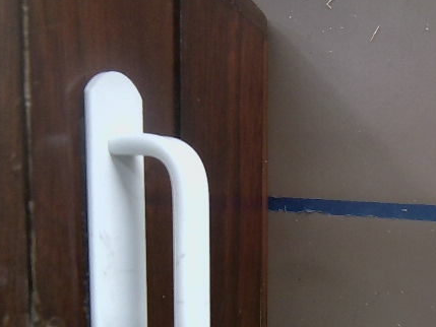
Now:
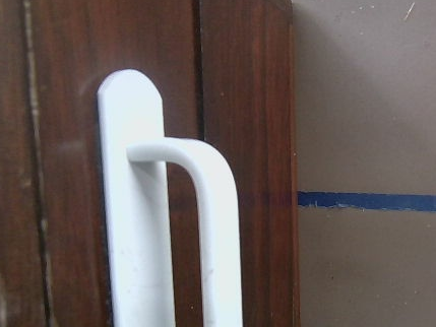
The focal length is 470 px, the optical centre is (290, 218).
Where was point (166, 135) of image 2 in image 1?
[144, 132]
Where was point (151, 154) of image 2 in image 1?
[131, 148]
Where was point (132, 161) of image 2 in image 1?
[113, 154]
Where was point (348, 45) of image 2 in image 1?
[318, 61]
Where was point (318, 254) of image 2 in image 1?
[286, 256]
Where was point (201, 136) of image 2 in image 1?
[178, 136]
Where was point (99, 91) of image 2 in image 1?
[85, 89]
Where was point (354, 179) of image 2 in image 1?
[321, 186]
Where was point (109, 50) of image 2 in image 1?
[96, 53]
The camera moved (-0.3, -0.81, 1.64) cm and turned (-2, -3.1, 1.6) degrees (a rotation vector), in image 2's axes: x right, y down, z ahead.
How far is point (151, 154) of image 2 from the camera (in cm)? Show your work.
In image 1: (131, 148)
Lens distortion: small
Without the rotation = (131, 148) rotated by (2, 3.1, -1.6) degrees = (156, 137)
Parallax in y = 137 - 154 = -17 px
Pixels from centre = 137 - 218 = -81 px
Depth = (focal length * move down - pixels from centre * move ahead) / parallax = (470 * (-0.81) - (-81) * 1.64) / (-17) = (-380.7 - (-132.84)) / (-17) = -247.86 / (-17) = 14.6 cm
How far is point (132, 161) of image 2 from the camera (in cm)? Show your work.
In image 1: (113, 154)
Lens distortion: small
Without the rotation = (113, 154) rotated by (2, 3.1, -1.6) degrees = (139, 143)
Parallax in y = 143 - 161 = -18 px
Pixels from centre = 143 - 218 = -75 px
Depth = (focal length * move down - pixels from centre * move ahead) / parallax = (470 * (-0.81) - (-75) * 1.64) / (-18) = (-380.7 - (-123)) / (-18) = -257.7 / (-18) = 14.3 cm
